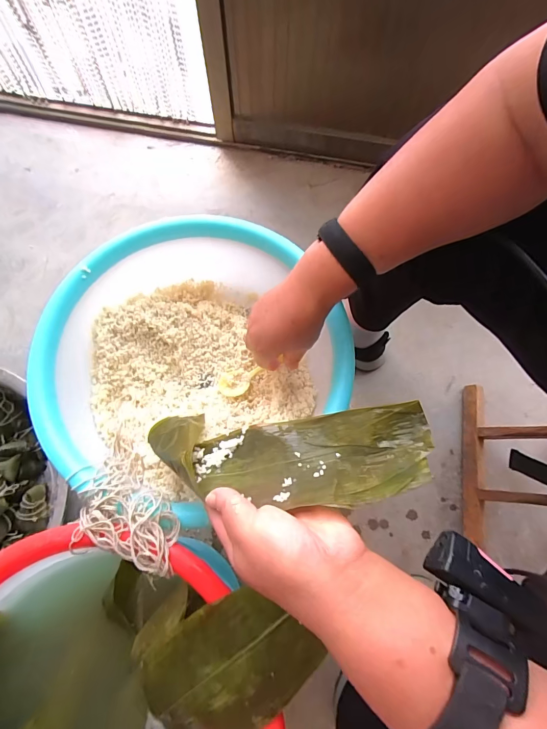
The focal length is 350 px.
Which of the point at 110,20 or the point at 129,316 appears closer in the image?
the point at 129,316

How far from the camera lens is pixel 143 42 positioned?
0.807 metres

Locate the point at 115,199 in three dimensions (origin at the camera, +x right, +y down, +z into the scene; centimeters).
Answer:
(-40.9, -42.9, 91.2)

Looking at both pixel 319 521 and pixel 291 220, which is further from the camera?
pixel 291 220

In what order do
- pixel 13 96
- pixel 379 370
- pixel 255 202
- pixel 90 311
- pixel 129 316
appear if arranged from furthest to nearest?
1. pixel 13 96
2. pixel 255 202
3. pixel 379 370
4. pixel 90 311
5. pixel 129 316

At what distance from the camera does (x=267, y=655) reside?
0.299 metres

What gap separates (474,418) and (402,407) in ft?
1.813

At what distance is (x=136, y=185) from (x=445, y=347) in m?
0.865

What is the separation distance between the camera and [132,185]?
3.008 ft

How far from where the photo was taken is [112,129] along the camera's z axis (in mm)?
969

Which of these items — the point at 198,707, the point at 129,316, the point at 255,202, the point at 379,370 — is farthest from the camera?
the point at 255,202

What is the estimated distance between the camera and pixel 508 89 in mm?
241

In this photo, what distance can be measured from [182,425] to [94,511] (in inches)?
4.64

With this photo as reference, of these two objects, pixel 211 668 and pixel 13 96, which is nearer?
pixel 211 668

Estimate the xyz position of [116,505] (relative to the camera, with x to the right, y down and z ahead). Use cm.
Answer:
(-15.7, 14.1, 35.2)

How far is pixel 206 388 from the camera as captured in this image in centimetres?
50.5

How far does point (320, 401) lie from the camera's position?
431 millimetres

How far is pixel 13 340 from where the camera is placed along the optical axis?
0.817 metres

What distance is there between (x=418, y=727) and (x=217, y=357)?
0.417m

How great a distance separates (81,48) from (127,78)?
0.367 feet

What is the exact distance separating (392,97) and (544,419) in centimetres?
84.5

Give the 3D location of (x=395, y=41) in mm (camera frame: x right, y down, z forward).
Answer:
(269, -715, 779)

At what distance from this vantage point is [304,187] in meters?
0.879
